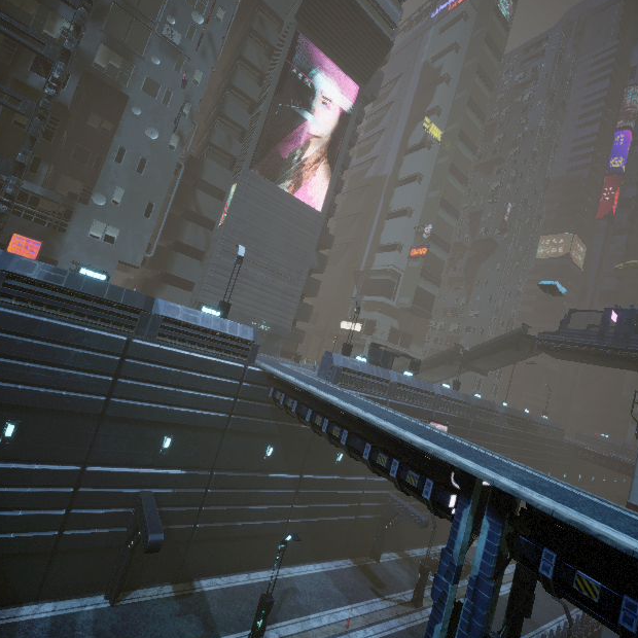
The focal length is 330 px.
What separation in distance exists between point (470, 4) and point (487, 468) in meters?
77.9

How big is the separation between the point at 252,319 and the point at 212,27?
25.0 metres

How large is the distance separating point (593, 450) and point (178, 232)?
58253mm

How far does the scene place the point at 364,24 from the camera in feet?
102

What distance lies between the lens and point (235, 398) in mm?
18560

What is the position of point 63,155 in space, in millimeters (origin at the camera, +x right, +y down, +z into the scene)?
(-20713, -13190, 26325)

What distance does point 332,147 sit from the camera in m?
36.5

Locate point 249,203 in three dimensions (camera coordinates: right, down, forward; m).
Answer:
(-6.20, -10.28, 29.15)

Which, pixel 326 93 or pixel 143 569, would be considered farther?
pixel 326 93

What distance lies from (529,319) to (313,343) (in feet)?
177

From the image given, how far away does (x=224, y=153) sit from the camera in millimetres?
30961

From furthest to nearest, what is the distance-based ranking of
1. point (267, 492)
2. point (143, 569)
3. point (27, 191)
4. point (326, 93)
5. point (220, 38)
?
point (326, 93)
point (220, 38)
point (27, 191)
point (267, 492)
point (143, 569)

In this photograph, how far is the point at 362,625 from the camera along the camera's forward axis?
18491mm

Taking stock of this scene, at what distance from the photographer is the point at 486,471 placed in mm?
8854

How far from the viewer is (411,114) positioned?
59120 mm

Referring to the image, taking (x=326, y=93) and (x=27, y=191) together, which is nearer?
(x=27, y=191)

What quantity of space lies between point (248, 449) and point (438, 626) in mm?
12794

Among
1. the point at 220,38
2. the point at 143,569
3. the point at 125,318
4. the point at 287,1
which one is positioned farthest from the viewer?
the point at 287,1

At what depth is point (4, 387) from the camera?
12826mm

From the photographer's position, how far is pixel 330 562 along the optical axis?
23.2 m

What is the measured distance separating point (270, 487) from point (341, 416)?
9816 mm

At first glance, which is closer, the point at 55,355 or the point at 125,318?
the point at 55,355

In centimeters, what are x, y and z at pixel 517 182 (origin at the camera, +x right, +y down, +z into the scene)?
(3671, -2530, 6155)
